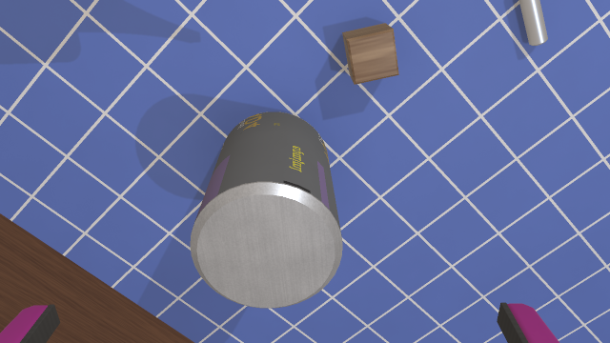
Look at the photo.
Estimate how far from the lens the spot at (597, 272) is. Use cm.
36.4 cm
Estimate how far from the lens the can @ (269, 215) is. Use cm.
20.5 cm
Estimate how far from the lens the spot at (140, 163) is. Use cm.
31.2 cm
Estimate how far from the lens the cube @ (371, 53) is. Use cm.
25.7 cm
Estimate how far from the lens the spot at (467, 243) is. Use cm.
34.8 cm
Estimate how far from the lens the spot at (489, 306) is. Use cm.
37.7 cm
